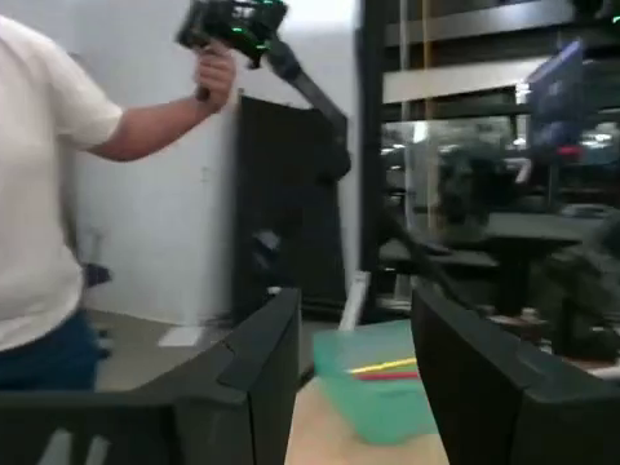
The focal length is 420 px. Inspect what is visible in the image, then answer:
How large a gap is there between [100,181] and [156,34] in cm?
124.8

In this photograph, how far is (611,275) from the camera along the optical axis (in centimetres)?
64.2

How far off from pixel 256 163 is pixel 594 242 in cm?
296.8

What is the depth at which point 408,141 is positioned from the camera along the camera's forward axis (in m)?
3.90

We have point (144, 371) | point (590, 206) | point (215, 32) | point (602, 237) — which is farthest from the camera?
point (144, 371)

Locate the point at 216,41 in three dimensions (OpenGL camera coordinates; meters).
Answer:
(-0.172, 0.351, -0.772)

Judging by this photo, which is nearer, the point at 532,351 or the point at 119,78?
the point at 532,351

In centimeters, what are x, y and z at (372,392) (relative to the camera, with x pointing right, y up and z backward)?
(6.7, -17.0, -44.4)

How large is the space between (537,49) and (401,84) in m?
1.15

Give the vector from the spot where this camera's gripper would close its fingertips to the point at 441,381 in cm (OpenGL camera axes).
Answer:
(1.3, -1.2, 2.4)

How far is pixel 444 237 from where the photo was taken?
1.46 metres

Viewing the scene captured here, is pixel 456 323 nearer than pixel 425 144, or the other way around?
pixel 456 323

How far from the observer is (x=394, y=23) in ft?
12.31

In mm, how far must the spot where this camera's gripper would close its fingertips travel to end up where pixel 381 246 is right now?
708

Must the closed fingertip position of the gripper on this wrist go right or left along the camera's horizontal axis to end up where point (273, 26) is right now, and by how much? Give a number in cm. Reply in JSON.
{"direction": "left", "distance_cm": 7.9}

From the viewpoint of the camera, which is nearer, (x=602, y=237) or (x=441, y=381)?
(x=441, y=381)

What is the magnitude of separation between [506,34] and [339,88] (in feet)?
4.87

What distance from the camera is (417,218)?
3966 mm

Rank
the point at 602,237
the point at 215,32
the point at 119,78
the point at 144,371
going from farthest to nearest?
the point at 119,78 → the point at 144,371 → the point at 215,32 → the point at 602,237

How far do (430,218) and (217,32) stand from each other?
11.255ft

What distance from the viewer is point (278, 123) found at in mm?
3593

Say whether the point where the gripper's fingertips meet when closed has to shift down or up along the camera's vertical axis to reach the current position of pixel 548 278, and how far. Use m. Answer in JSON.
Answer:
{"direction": "down", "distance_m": 0.058}

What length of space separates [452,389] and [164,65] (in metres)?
3.42

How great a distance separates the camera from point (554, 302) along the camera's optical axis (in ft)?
2.25

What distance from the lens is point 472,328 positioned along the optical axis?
0.08 metres

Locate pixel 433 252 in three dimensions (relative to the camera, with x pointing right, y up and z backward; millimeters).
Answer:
(364, -59, -1221)

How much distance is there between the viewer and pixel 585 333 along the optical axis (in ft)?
2.17
